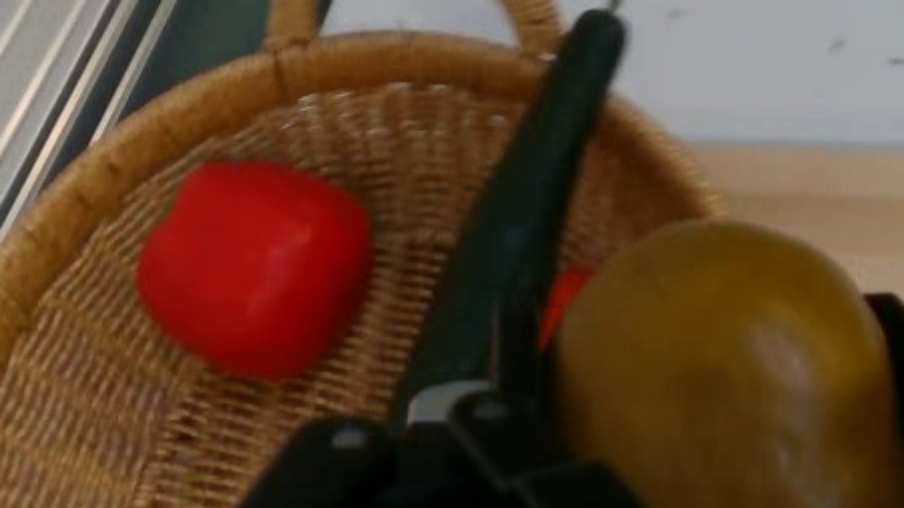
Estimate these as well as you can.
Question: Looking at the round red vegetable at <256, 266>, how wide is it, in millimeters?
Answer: 73 mm

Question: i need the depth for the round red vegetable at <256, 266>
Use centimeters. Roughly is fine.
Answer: 39 cm

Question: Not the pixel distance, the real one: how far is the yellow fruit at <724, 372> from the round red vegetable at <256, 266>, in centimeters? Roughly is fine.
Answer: 26 cm

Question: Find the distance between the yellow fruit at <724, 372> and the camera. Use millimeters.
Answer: 151 mm

